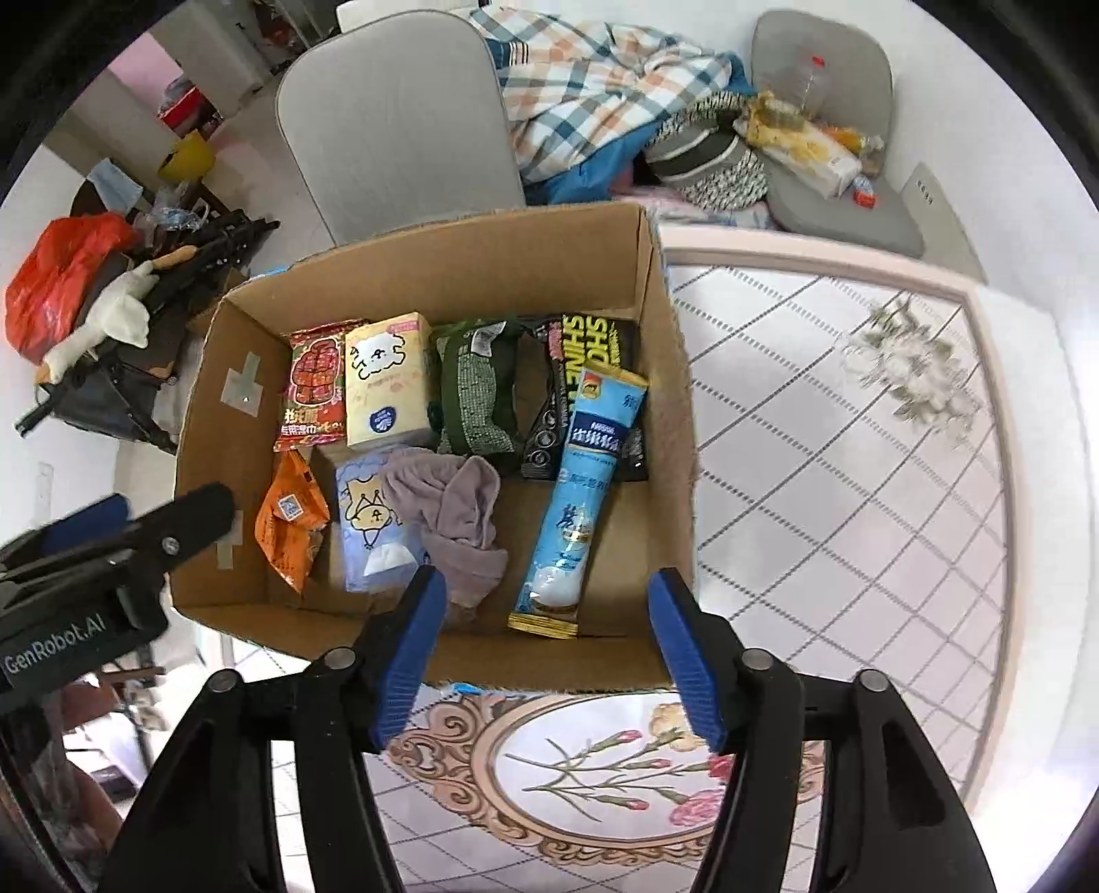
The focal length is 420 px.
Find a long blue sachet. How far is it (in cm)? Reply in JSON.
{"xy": [584, 495], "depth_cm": 25.0}
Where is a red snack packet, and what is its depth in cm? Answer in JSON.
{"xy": [313, 384], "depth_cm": 30.5}
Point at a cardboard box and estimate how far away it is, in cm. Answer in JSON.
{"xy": [674, 426], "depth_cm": 20.6}
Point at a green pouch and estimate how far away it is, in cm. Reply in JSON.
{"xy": [477, 391], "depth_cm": 25.9}
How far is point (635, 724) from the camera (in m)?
0.261
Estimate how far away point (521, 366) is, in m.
0.310
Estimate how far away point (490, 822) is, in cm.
25.7
